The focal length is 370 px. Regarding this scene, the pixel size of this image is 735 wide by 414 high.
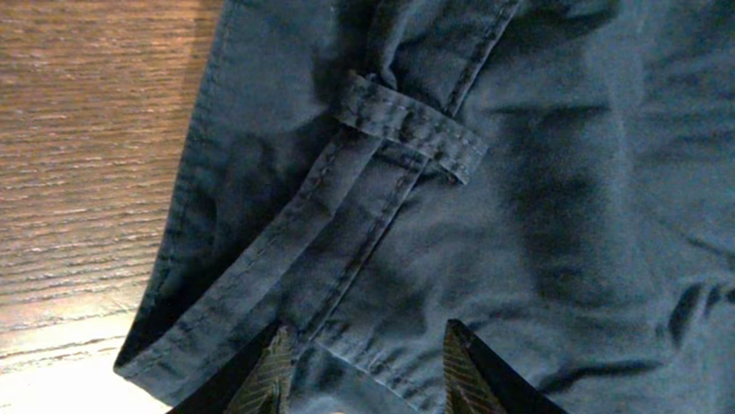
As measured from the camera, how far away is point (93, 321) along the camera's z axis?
0.103 metres

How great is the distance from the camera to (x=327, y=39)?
0.326ft

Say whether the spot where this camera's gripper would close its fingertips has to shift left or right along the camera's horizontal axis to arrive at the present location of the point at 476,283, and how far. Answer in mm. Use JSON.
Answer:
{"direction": "right", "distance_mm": 37}

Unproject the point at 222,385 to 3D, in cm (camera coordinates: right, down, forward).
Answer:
(-2.5, 3.0, 6.3)

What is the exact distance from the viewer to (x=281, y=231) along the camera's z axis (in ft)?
0.346

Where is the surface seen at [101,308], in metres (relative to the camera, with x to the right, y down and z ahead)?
(-0.074, 0.028, 0.103)

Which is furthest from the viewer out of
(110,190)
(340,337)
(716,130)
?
(716,130)

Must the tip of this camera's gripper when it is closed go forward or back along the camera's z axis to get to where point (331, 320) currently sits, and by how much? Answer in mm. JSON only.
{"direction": "forward", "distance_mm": 20}

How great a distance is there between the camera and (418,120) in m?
0.107

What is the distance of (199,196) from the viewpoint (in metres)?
0.100

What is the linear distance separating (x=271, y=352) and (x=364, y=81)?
0.071m

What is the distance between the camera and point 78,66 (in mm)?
89

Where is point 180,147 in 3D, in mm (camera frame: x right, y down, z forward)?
(-49, -16, 97)

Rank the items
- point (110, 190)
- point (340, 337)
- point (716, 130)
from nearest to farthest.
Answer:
1. point (110, 190)
2. point (340, 337)
3. point (716, 130)

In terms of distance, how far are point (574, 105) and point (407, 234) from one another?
0.071 m

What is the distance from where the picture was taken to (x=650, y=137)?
13.8 centimetres

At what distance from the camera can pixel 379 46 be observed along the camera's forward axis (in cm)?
10.1

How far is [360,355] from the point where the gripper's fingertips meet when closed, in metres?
0.028

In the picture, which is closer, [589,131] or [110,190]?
[110,190]

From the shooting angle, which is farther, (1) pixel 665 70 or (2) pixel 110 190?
(1) pixel 665 70

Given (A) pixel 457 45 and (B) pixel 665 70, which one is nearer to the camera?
(A) pixel 457 45

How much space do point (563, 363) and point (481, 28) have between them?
0.422 ft

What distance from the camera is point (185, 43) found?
0.302 ft

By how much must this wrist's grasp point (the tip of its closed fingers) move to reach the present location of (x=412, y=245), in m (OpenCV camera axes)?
(0.015, -0.022, 0.023)

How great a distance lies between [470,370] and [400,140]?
2.47 inches

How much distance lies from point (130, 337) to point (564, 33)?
0.517ft
